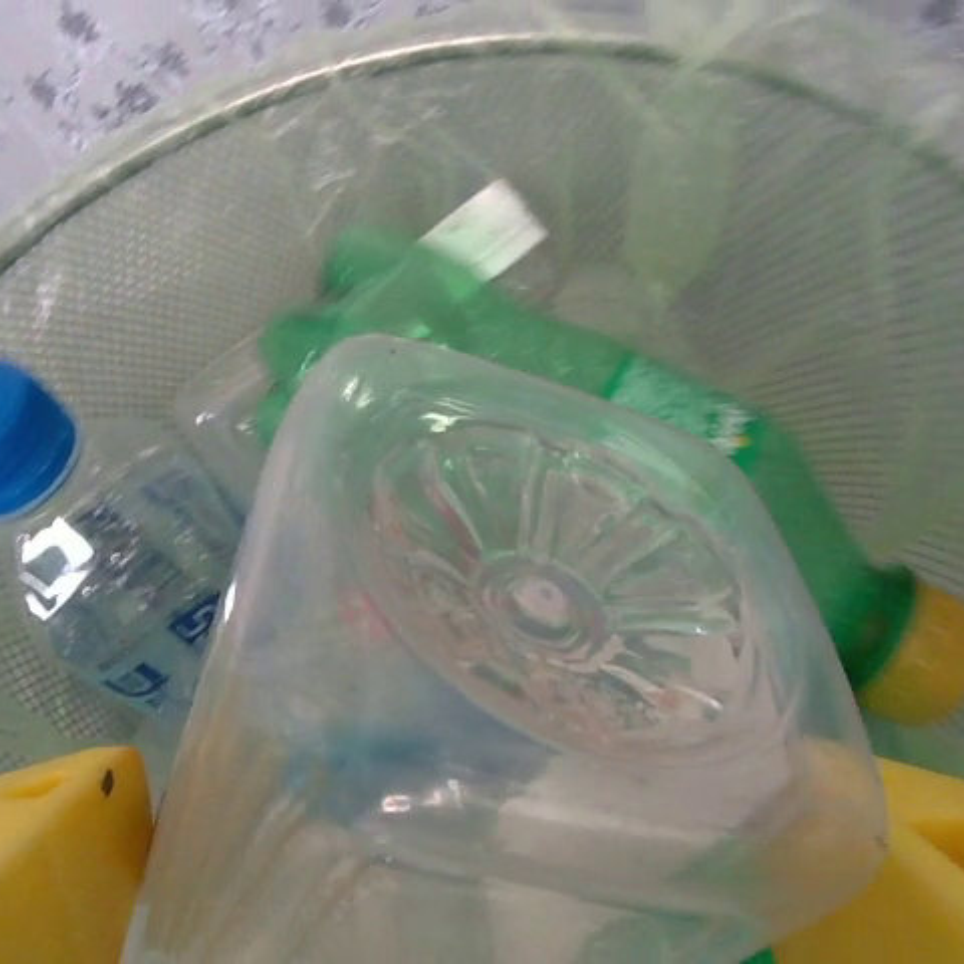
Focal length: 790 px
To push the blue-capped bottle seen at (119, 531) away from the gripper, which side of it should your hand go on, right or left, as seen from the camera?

right

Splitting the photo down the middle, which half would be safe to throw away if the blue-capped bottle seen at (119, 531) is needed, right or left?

right

